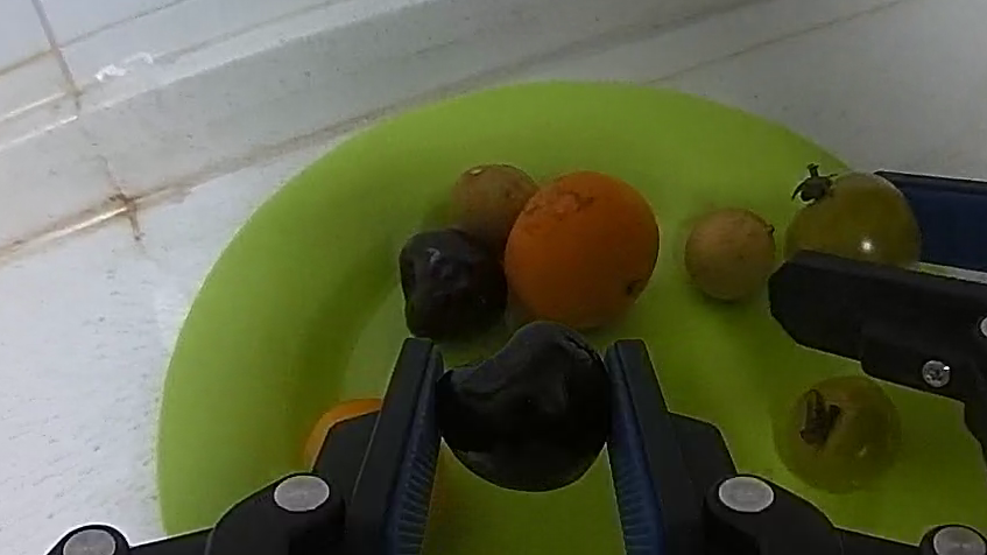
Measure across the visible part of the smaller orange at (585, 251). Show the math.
Real size ≈ 3.7 cm
Edge pixels: (513, 227), (651, 273)
Size in pixels = √((651 - 513)² + (273 - 227)²) = 145 px
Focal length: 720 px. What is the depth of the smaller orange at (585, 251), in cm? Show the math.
Distance = focal length · real size / size in pixels = 720 · 3.7 / 145 = 18.4 cm
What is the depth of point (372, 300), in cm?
19.5
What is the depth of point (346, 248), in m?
0.20
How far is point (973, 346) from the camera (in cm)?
8.6
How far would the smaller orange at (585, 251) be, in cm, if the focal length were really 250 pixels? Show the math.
Distance = focal length · real size / size in pixels = 250 · 3.7 / 145 = 6.4 cm
